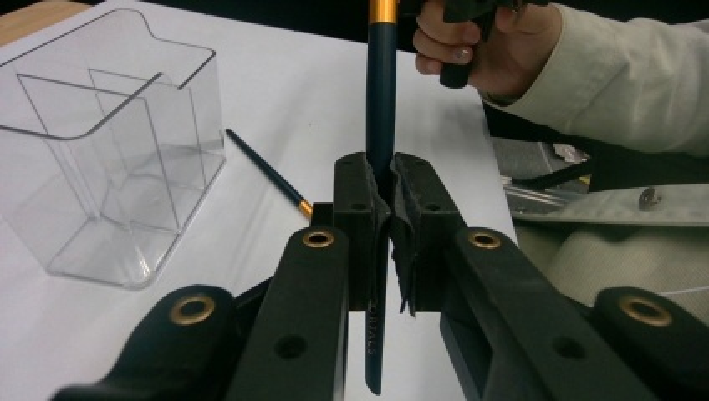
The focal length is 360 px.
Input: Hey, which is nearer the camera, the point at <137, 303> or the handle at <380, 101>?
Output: the handle at <380, 101>
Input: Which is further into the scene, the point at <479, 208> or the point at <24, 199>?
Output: the point at <479, 208>
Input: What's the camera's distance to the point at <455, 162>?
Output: roughly 0.338 meters
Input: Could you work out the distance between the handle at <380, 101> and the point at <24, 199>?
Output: roughly 0.170 meters
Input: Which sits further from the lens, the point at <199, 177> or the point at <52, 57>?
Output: the point at <199, 177>
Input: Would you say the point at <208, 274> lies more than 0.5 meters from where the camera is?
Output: no
